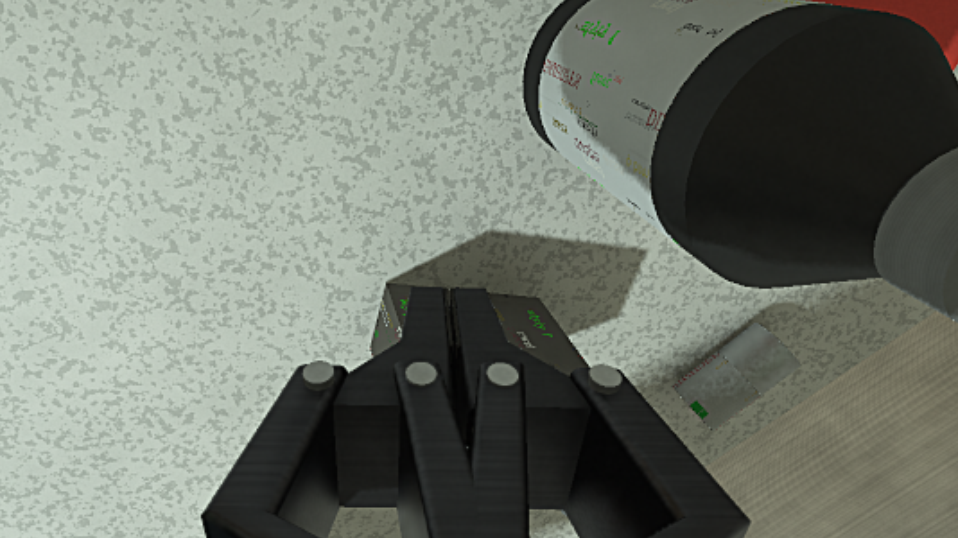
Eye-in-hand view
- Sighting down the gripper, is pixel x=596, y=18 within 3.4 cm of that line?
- No.
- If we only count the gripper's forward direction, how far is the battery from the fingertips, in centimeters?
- 11.3 cm.
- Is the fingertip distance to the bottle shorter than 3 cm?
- No.
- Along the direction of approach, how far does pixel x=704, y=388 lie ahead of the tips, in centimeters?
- 11.4 cm.
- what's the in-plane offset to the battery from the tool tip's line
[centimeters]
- Right by 14.6 cm and down by 12.3 cm.
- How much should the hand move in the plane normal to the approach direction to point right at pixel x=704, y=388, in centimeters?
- Right by 13.4 cm and down by 13.2 cm.
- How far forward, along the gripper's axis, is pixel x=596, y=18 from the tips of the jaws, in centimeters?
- 9.9 cm.
